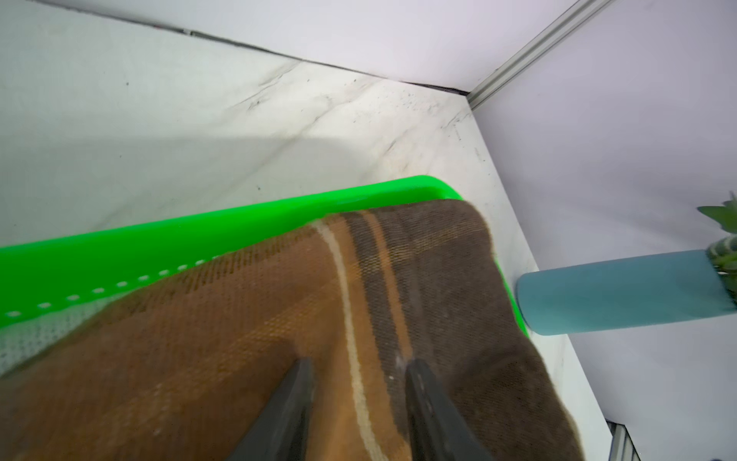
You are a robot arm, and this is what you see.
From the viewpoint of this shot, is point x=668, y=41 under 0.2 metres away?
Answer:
no
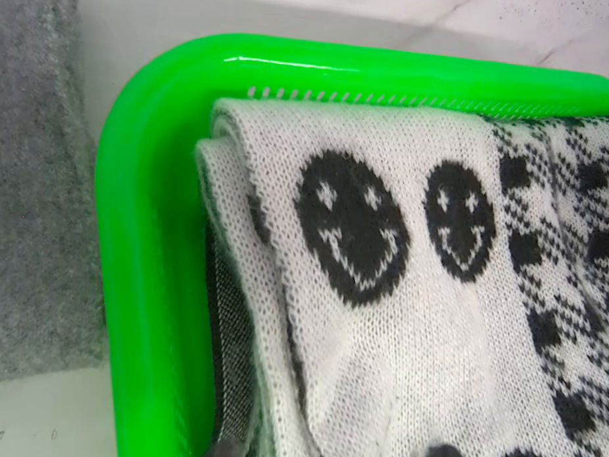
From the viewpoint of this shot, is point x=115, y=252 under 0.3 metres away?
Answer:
yes
